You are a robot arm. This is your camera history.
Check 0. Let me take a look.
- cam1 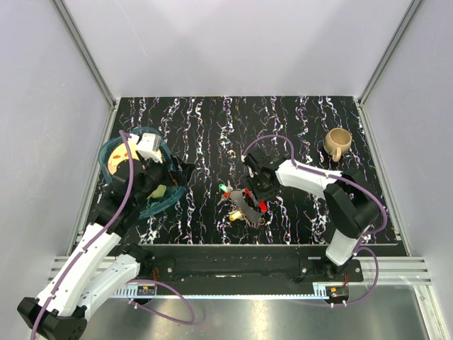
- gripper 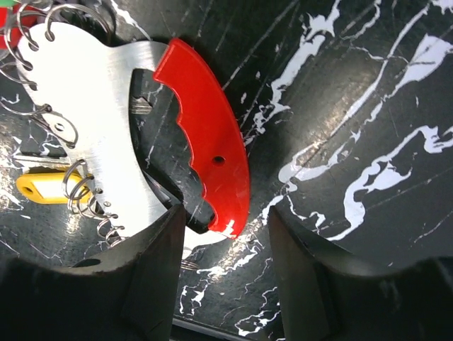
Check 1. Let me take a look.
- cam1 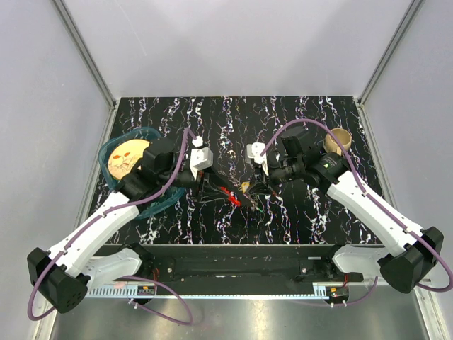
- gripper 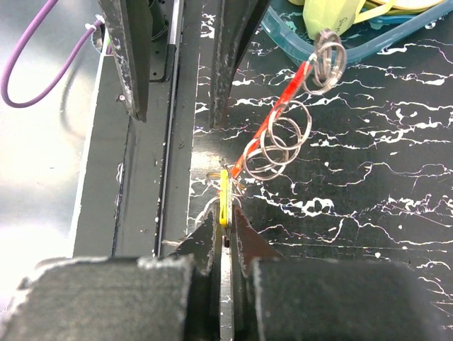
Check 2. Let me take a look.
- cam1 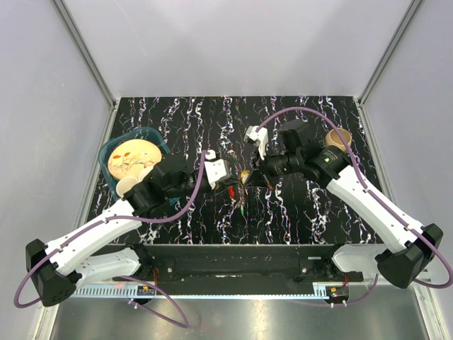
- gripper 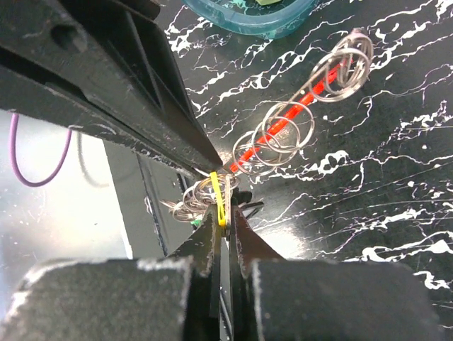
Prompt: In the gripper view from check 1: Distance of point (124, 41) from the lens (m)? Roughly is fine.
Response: Its depth is about 0.10 m.

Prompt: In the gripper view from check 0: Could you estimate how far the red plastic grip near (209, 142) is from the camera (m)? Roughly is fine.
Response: It's about 0.14 m away.

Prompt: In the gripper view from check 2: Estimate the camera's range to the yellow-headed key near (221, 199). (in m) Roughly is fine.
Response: Its depth is about 0.11 m.

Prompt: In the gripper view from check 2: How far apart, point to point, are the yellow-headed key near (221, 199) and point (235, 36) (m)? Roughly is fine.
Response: They're about 0.40 m apart.

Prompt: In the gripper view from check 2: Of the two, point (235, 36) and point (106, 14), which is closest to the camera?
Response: The closer one is point (106, 14).

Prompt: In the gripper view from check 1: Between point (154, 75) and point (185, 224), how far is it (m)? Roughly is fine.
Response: roughly 0.24 m

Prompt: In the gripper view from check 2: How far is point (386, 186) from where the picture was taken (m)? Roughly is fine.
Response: Roughly 0.35 m from the viewpoint.

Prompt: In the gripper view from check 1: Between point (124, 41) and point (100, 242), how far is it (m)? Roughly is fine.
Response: It's about 0.35 m.

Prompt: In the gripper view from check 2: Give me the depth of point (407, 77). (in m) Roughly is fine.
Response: It's roughly 0.36 m from the lens.

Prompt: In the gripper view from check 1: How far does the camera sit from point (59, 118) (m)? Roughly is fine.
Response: Estimated at 0.45 m.

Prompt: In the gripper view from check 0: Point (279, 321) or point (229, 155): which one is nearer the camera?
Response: Point (229, 155) is closest.

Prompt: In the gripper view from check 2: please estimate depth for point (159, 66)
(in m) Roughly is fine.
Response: About 0.14 m from the camera.

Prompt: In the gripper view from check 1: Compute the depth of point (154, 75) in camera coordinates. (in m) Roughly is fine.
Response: 0.44 m.

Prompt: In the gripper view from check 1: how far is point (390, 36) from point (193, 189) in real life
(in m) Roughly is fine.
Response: I get 0.32 m.

